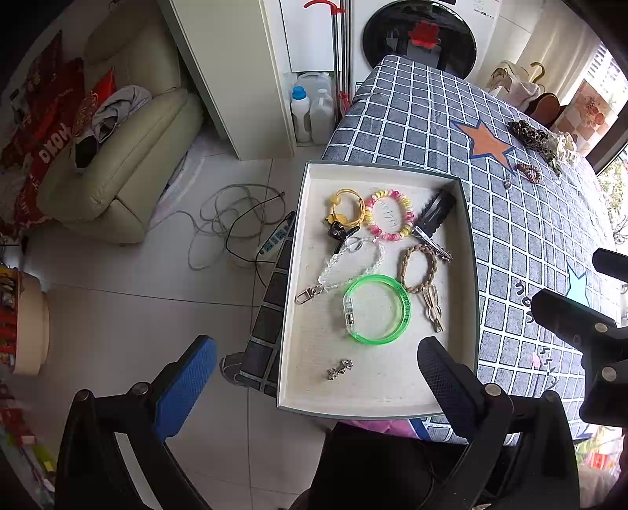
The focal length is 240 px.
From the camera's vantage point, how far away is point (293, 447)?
2.313 feet

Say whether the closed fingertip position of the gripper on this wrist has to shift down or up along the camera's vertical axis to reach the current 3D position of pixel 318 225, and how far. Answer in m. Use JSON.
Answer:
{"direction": "up", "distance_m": 0.088}

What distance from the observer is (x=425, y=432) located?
0.716 ft

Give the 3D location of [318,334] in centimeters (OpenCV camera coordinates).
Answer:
(0.2, 7.4, 26.2)

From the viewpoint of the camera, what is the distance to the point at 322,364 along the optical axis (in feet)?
0.826

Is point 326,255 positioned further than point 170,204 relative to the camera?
No

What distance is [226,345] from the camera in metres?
0.814

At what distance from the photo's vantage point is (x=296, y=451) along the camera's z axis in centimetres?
70.1

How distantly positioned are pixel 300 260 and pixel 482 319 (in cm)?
24.6

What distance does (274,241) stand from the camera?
2.979ft

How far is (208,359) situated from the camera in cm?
9.6

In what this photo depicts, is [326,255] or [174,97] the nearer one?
[326,255]

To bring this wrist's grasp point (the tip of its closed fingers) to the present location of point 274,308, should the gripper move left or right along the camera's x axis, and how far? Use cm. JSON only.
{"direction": "left", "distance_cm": 4.9}

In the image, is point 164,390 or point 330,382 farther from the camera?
point 330,382

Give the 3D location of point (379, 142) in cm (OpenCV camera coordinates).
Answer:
(10.2, -20.3, 34.4)

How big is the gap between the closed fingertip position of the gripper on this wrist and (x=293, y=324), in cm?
14.3

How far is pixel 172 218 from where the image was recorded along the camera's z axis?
0.984m

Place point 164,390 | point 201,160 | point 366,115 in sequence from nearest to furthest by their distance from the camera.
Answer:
point 164,390, point 366,115, point 201,160

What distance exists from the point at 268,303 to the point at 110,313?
3.804 ft

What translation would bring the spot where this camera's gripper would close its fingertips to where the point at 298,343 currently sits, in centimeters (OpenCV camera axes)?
(-2.1, 4.9, 13.0)

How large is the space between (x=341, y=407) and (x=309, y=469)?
0.755 m

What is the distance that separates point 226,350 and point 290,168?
80.6 cm

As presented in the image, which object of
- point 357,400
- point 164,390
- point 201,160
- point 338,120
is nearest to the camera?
point 164,390

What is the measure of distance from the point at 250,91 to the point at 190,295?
81.3cm

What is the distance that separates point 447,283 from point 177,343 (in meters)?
0.954

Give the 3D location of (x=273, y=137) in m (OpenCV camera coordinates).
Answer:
(-0.184, -0.558, 0.918)

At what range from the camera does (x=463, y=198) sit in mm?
265
